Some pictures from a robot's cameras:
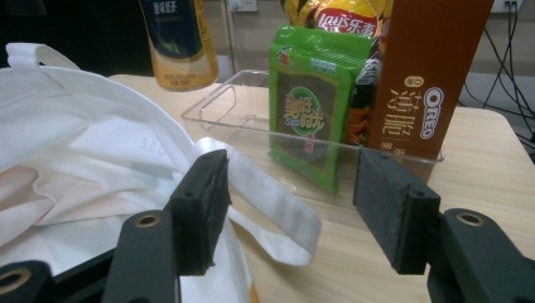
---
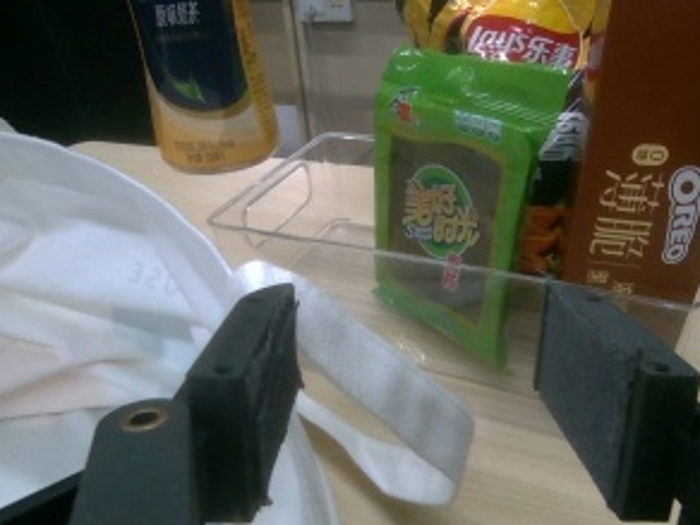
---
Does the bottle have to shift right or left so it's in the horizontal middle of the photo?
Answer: right
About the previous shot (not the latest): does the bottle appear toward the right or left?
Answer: left
